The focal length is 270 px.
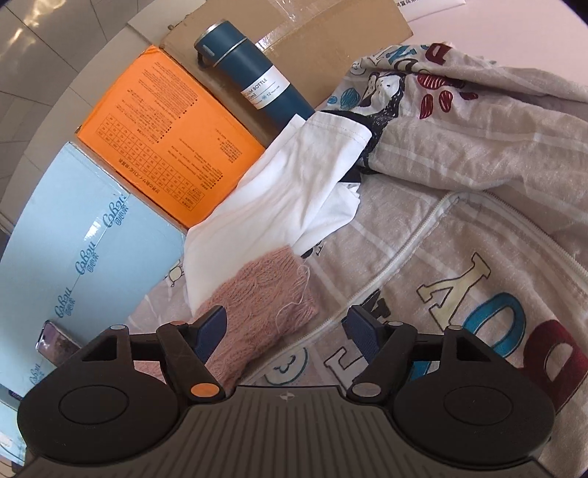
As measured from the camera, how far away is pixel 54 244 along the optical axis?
309 millimetres

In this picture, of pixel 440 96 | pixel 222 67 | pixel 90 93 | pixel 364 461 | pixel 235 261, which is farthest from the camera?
pixel 90 93

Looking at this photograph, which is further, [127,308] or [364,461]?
[127,308]

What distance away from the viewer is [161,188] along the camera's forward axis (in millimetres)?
433

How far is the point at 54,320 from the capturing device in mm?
319

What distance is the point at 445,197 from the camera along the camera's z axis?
0.159 metres

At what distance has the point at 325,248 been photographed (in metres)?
0.220

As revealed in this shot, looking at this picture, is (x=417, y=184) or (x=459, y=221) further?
(x=417, y=184)

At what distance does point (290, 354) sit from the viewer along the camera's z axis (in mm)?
175

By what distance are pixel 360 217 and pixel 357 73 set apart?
0.790 feet

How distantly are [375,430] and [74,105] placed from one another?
4.445 metres

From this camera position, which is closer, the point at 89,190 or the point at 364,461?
the point at 364,461

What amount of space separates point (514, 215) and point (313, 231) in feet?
0.514

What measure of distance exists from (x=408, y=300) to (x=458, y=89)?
18.3cm

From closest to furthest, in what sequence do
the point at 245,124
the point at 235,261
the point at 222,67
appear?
1. the point at 235,261
2. the point at 222,67
3. the point at 245,124

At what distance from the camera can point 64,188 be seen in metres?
0.306

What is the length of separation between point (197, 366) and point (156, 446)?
3.1 cm

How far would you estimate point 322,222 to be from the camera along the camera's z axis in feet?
0.746

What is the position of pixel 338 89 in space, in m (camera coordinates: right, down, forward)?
(0.082, -0.238, 0.367)

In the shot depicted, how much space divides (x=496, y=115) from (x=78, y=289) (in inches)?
21.13

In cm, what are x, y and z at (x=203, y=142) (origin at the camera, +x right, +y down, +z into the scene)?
(-13.5, -17.0, 42.2)

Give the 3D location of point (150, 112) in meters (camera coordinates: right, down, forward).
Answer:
(-0.216, -0.214, 0.368)

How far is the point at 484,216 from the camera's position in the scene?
5.23 inches
